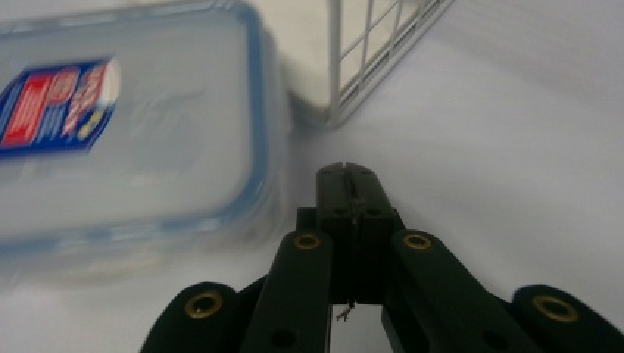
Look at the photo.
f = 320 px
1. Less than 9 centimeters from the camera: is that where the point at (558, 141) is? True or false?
false
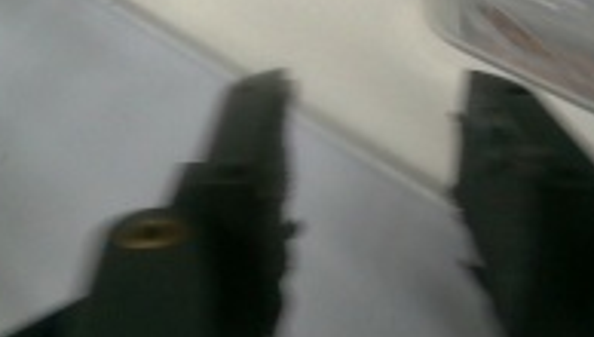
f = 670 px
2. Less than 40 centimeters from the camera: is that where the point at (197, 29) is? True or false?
true
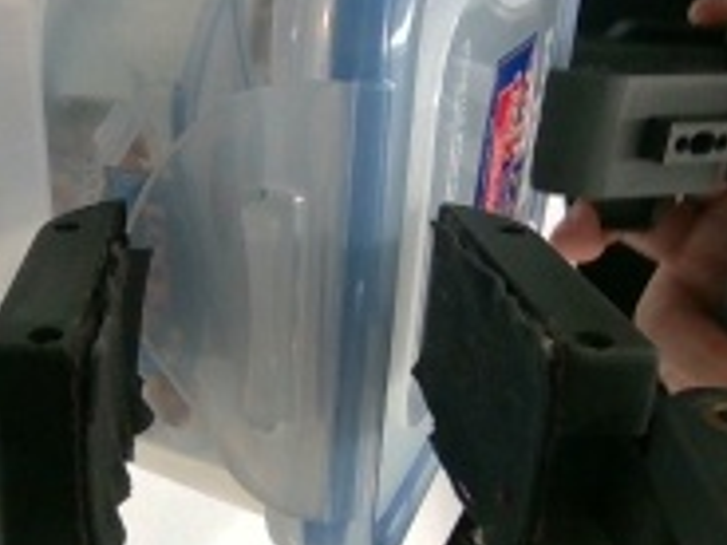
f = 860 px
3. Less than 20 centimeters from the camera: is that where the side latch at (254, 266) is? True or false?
true
